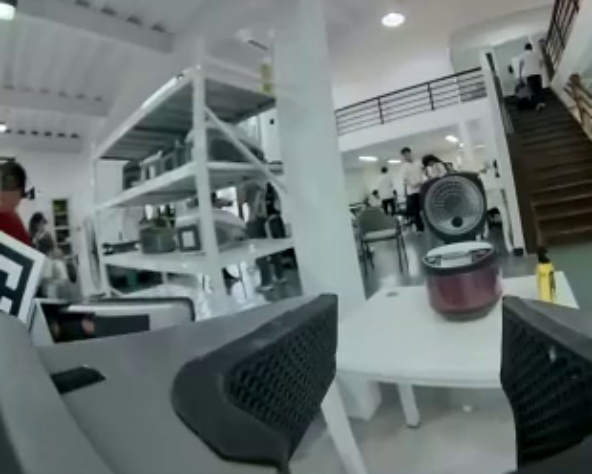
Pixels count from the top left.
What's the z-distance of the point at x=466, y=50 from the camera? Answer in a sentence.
The point at x=466, y=50 is at a depth of 4.60 meters.

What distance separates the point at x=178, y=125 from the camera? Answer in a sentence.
The range from the camera to the point at x=178, y=125 is 1.77 meters.

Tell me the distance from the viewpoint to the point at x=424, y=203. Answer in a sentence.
Seen from the camera, the point at x=424, y=203 lies at a depth of 1.03 meters.

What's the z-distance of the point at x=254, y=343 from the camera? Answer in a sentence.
From the lens, the point at x=254, y=343 is about 0.08 meters away.

